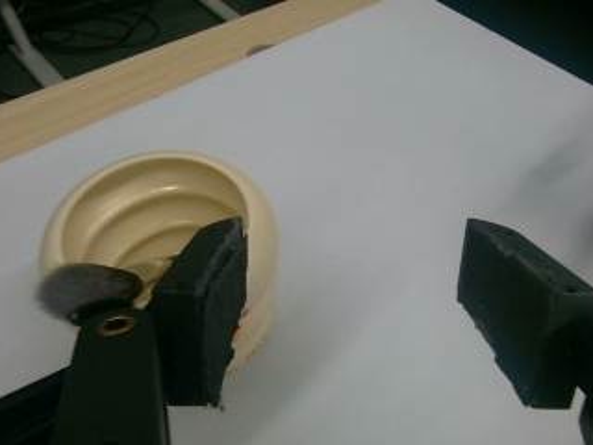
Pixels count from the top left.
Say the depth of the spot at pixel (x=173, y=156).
8.0 inches
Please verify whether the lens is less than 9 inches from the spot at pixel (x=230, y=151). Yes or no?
no
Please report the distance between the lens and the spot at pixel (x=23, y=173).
12.3 inches
